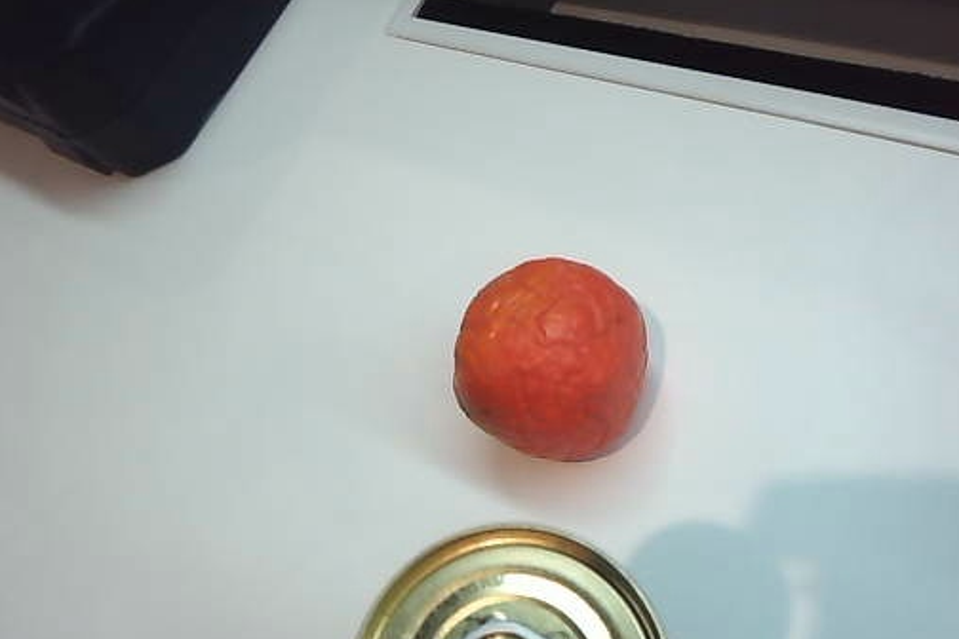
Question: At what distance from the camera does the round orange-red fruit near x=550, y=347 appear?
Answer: 11.5 in.

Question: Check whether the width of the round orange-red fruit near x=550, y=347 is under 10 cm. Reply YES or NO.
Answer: YES.

